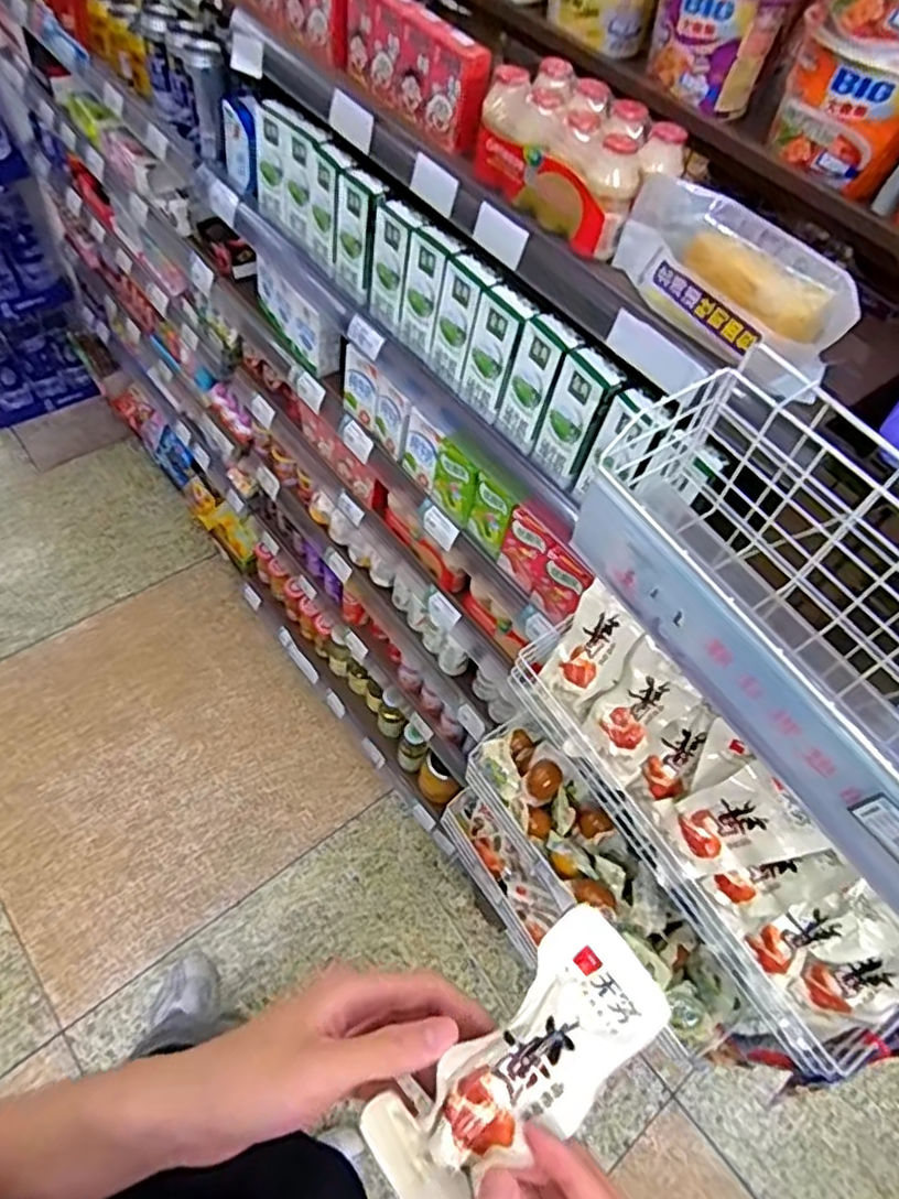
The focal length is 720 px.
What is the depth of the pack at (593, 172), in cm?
65.7
